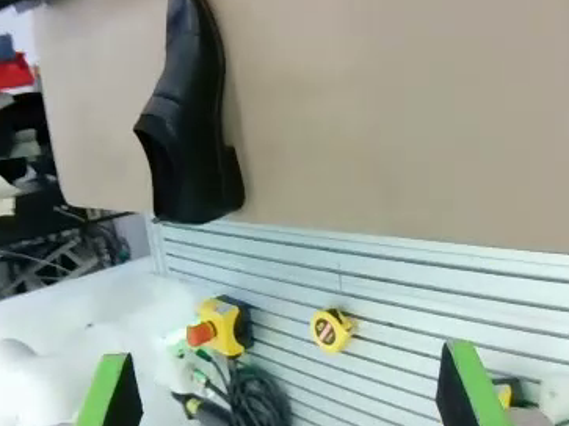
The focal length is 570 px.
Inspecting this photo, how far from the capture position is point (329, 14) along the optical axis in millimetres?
483

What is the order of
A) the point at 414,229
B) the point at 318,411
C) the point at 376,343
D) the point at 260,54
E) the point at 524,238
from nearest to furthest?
the point at 524,238, the point at 414,229, the point at 260,54, the point at 376,343, the point at 318,411

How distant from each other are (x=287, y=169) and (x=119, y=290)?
1781 mm

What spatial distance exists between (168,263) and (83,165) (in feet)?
0.880

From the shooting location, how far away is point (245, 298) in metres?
0.937

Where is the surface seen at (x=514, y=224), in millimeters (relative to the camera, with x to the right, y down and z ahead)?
(173, 10, 404)

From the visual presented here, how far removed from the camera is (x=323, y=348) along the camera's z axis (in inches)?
30.64

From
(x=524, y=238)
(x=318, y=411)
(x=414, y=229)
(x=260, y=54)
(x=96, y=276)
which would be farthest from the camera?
(x=96, y=276)

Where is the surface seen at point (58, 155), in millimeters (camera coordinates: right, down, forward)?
(-443, -110, 1053)

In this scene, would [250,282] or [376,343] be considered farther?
[250,282]

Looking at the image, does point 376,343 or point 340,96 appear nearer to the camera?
point 340,96

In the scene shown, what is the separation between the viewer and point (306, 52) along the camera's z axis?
0.517m

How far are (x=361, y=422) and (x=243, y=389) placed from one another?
250 mm

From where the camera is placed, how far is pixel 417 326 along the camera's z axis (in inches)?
26.64

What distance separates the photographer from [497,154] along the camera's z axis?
40.0 cm

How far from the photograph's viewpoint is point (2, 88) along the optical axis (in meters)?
1.727

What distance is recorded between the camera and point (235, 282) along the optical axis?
0.948 m

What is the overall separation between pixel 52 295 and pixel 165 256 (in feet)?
4.076

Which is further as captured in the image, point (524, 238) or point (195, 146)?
point (195, 146)

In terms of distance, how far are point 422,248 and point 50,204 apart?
9.056 feet

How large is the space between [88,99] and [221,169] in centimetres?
40.8

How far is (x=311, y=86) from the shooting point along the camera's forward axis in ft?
1.717

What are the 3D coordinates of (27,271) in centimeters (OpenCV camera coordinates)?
(-172.5, 40.3, 355.1)
